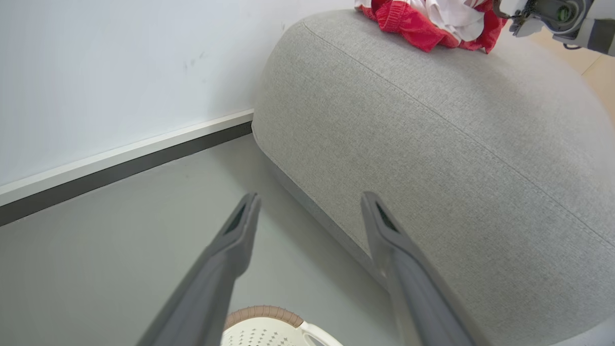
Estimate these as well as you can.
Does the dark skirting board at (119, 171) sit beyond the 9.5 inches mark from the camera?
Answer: Yes
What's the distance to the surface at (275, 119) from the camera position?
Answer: ~16.2 inches
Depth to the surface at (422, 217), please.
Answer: ~11.6 inches
